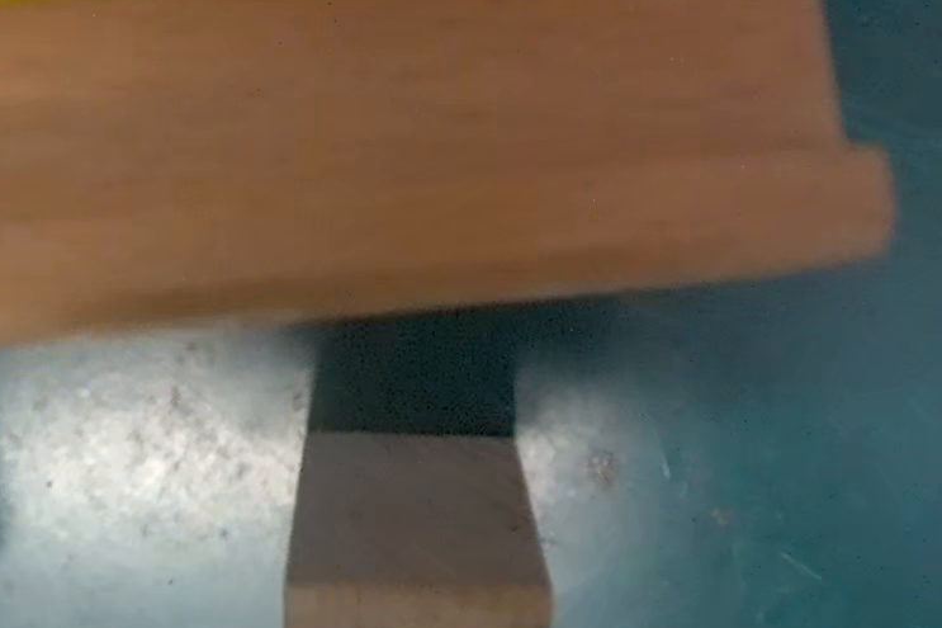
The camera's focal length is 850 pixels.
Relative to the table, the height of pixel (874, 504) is 0.0 cm.
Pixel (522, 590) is 2.9 cm above the table.
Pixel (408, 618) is 3.1 cm above the table.
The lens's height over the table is 10.8 cm.
